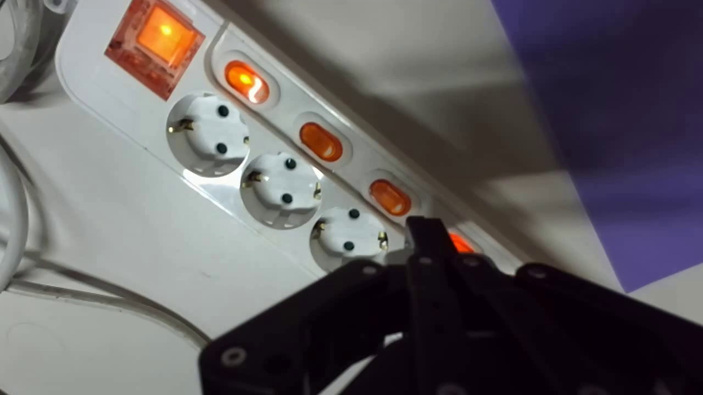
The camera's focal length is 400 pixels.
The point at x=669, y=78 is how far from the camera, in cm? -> 19.8 cm.
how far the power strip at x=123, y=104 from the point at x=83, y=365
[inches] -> 8.5 in.
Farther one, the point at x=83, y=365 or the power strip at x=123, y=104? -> The point at x=83, y=365.
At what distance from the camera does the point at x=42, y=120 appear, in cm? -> 23.2 cm.
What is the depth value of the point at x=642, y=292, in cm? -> 23.9 cm.
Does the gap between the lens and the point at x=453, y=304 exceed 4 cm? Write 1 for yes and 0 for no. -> 1
